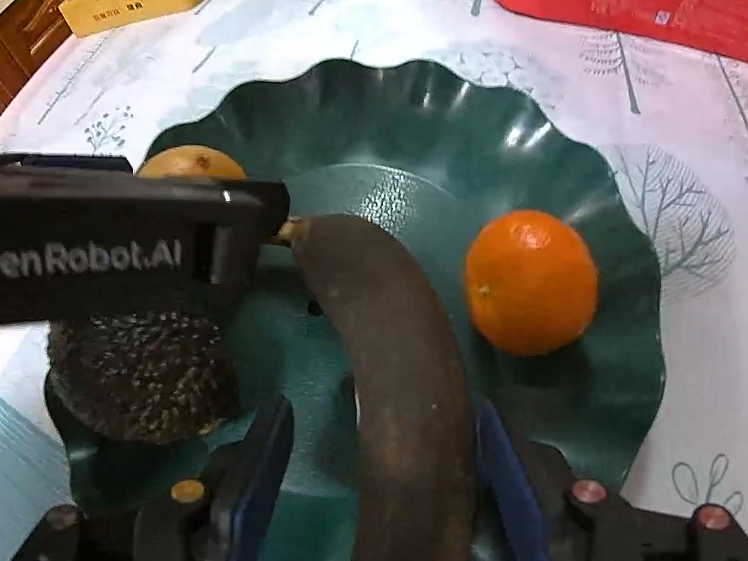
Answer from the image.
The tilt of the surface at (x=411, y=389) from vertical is 85°.
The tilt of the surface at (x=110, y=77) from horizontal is 0°.
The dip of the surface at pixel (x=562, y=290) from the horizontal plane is 29°.
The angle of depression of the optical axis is 62°.
